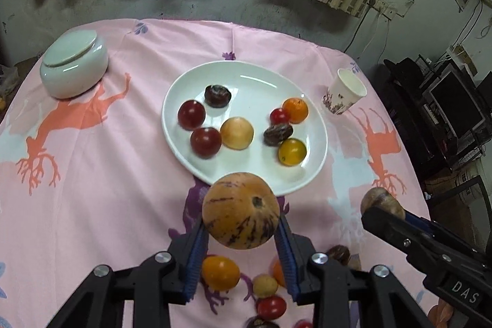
<question>Is the striped melon-like fruit seen at x=241, y=211 thinner than 2 cm across?</question>
<answer>No.</answer>
<question>depth check: moving the striped melon-like fruit seen at x=241, y=211 to the white plate seen at x=309, y=173, does it go closer to the camera or farther from it?</question>
<answer>Farther.</answer>
